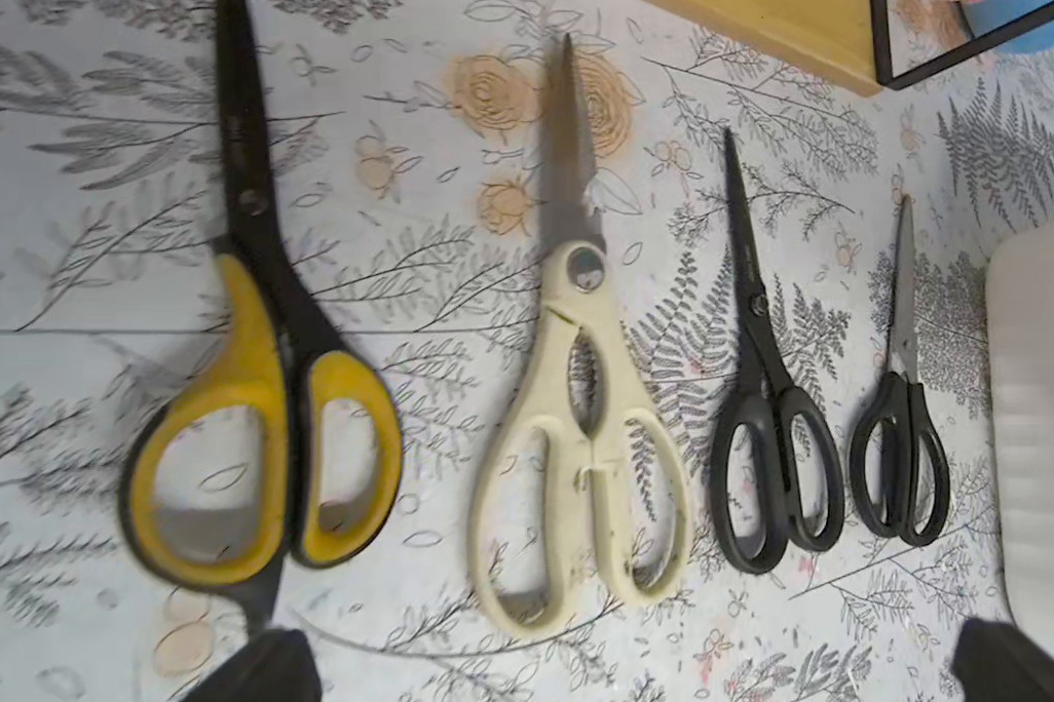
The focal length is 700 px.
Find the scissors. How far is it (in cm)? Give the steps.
Pixel: (586, 466)
Opposite edges: (580, 81), (580, 587)
Apparent size = 587 - 81 = 506 px
Physical size ≈ 16.5 cm
Distance = focal length * physical size / apparent size = 700 * 16.5 / 506 = 22.8 cm
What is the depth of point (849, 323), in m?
0.342
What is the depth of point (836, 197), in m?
0.351
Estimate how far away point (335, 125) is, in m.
0.215
